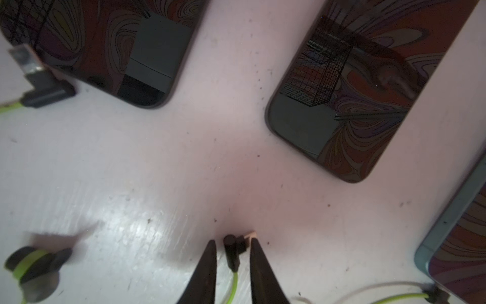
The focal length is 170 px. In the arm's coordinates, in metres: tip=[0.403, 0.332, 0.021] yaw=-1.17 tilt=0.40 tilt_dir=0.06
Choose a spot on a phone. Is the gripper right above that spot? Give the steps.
Phone: at (372, 51)
Spot straight below the gripper: (235, 245)
Offset right in the picture ≈ 0.075 m
Offset up in the picture ≈ 0.103 m
Picture right, in the arm's axes = (cos(yaw), sin(yaw)) = (cos(-1.17), sin(-1.17)) = (0.390, -0.921)
Picture up, in the arm's axes = (-sin(yaw), cos(yaw)) = (0.921, 0.390)
Move = offset right * picture right + offset up * picture up = 0.075 * (0.390, -0.921) + 0.103 * (0.921, 0.390) = (0.124, -0.029) m
New position = tip + move = (0.403, 0.332) + (0.124, -0.029) = (0.527, 0.303) m
Length of the move = sqrt(0.124^2 + (-0.029)^2) = 0.127 m
Lined up (within 0.02 m)? 0.127 >= 0.02, so no
